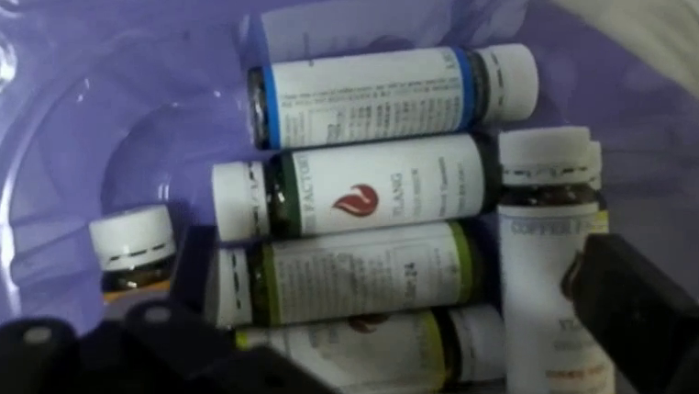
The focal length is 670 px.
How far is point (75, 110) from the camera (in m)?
0.199
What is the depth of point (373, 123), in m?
0.184
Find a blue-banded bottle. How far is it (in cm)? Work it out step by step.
Position in the image: (373, 99)
Endpoints: (251, 110), (538, 80)
Span in pixels = √((538 - 251)² + (110 - 80)²) = 289 px
Physical span ≈ 8.0 cm
Depth = focal length · physical span / span in pixels = 670 · 8.0 / 289 = 18.5 cm
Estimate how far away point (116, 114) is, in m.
0.200
